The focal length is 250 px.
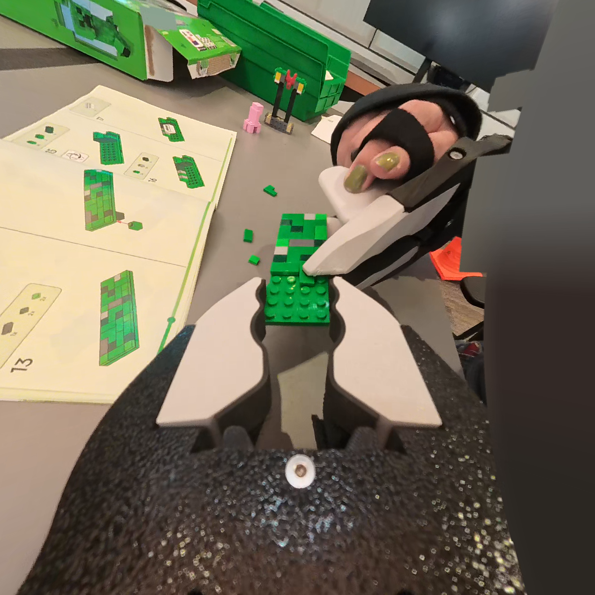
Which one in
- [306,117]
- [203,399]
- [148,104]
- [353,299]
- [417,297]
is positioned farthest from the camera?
[306,117]

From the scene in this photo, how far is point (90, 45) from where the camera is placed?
366 millimetres

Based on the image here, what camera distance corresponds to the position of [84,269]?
16.6cm

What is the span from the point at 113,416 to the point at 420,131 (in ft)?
0.587

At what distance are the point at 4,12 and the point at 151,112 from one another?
10.94 inches

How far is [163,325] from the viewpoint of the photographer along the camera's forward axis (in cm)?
16.2

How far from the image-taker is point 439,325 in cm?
26.8

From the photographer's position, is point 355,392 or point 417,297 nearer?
point 355,392

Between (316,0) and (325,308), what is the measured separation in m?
4.451

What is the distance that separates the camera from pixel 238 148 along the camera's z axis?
1.194 feet

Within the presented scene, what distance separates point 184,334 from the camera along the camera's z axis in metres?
0.089

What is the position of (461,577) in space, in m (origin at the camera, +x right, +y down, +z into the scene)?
(0.025, 0.043, 0.038)

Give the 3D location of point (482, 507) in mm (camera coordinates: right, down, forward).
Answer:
(35, 40, 48)

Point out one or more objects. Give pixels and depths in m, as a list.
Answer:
- long green Lego plate [297,273]: 0.135 m

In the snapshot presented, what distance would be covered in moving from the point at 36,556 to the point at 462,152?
24.8 centimetres

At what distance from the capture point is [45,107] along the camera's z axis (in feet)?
0.864

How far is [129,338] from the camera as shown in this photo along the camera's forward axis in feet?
0.493

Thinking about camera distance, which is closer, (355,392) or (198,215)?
(355,392)
